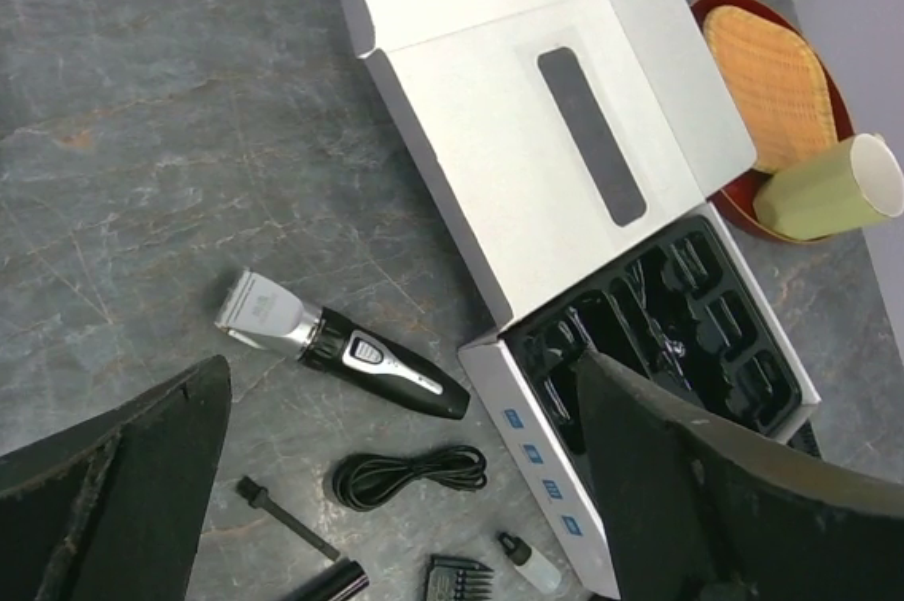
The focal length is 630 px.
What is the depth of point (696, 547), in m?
0.088
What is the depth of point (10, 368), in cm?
35.3
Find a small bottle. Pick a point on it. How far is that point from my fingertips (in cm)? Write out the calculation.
Where the fingertips would meet: at (402, 366), depth ≈ 14.9 cm
Small bottle: at (530, 558), depth ≈ 44.2 cm
Ahead = object depth - fingertip depth = 44.2 - 14.9 = 29.3 cm
Right of the fingertips ≈ 8.8 cm
Down from the fingertips ≈ 17.5 cm
Total distance = √(ahead² + right² + down²) = √(29.3² + 8.8² + 17.5²) = 35.2 cm
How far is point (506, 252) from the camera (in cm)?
43.2
